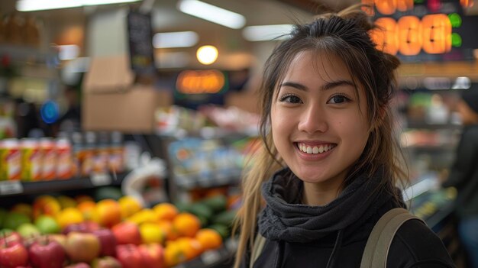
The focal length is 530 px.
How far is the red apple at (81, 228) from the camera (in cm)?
275.0
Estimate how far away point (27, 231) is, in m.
2.799
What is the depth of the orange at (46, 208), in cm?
317.2
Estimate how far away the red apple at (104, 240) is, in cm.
262.2
